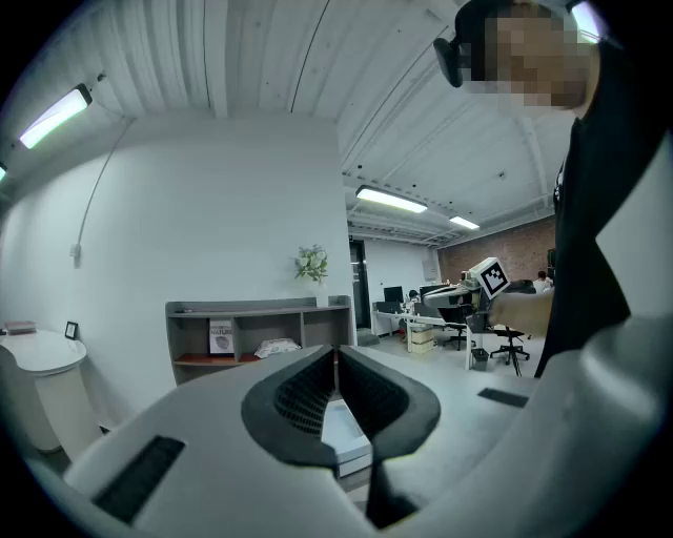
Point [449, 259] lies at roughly 197.2in from the camera.
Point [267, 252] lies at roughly 32.4in from the camera.
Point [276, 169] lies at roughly 36.2in from the camera.
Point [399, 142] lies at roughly 60.7in from the camera.
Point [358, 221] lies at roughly 137.5in from the camera.
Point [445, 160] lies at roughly 68.0in from the camera.
